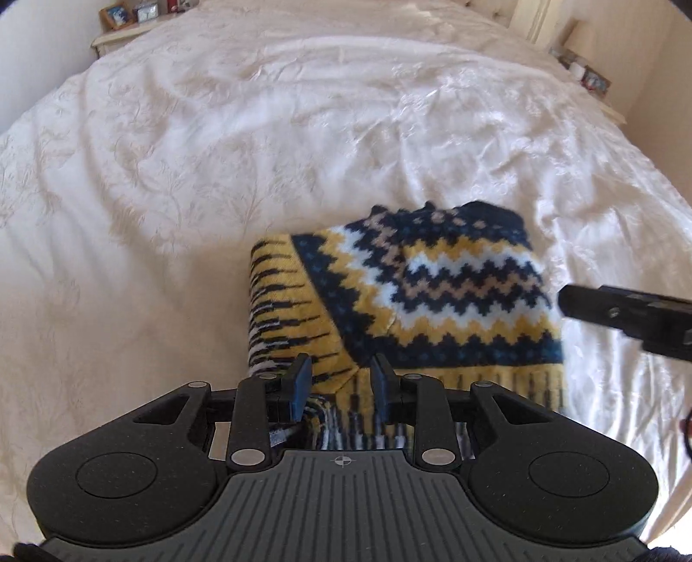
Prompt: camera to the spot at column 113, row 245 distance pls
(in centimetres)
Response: 20.5

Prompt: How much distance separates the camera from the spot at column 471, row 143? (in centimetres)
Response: 35.8

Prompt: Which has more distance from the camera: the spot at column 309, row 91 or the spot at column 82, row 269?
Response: spot at column 309, row 91

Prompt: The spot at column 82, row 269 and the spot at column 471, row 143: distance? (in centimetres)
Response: 44.1

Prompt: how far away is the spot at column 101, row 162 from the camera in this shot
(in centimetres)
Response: 24.6

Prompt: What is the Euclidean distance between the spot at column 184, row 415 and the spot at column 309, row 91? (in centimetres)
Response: 38.2

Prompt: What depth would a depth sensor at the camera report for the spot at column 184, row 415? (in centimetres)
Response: 7.6

